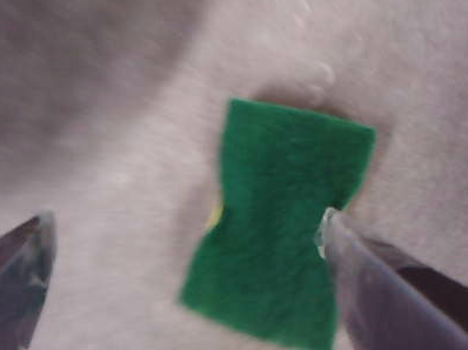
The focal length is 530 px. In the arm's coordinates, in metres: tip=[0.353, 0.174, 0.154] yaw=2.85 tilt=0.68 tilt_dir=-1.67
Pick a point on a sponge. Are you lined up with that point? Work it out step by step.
Sponge: at (279, 221)
Going straight down, the gripper lands at: (225, 251)
Offset right in the image: about 0.024 m
Offset up in the image: about 0.013 m
Image right, in the arm's axes = (cos(yaw), sin(yaw)) = (cos(2.85), sin(2.85)) = (-0.958, 0.287)
Image up, in the arm's axes = (-sin(yaw), cos(yaw)) = (-0.287, -0.958)
Move = offset right * image right + offset up * image up = 0.024 * (-0.958, 0.287) + 0.013 * (-0.287, -0.958) = (-0.027, -0.006) m
Target = tip + move = (0.353, 0.174) + (-0.027, -0.006) = (0.326, 0.168) m
Distance to move = sqrt((-0.027)^2 + (-0.006)^2) = 0.028 m
Lined up (within 0.02 m)? 0.028 >= 0.02, so no
